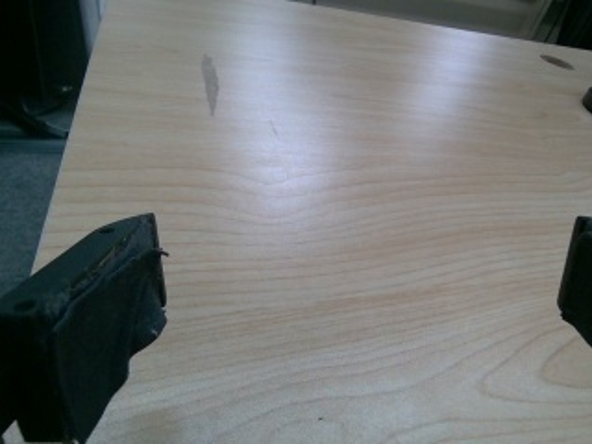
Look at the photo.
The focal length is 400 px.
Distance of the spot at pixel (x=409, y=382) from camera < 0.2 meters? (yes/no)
Yes

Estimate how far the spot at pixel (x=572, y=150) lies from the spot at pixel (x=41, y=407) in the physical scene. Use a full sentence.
The spot at pixel (x=572, y=150) lies at a distance from the spot at pixel (x=41, y=407) of about 0.368 meters.

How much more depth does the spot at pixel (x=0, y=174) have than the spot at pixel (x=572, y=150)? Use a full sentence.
Seen from the camera, the spot at pixel (x=0, y=174) lies further off than the spot at pixel (x=572, y=150) by about 0.832 meters.

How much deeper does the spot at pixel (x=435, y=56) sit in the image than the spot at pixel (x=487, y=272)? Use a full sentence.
Relative to the spot at pixel (x=487, y=272), the spot at pixel (x=435, y=56) is further back by 0.245 meters.

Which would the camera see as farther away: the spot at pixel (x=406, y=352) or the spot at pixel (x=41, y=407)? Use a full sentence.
Of the spot at pixel (x=406, y=352) and the spot at pixel (x=41, y=407), the more remote from the camera is the spot at pixel (x=406, y=352).

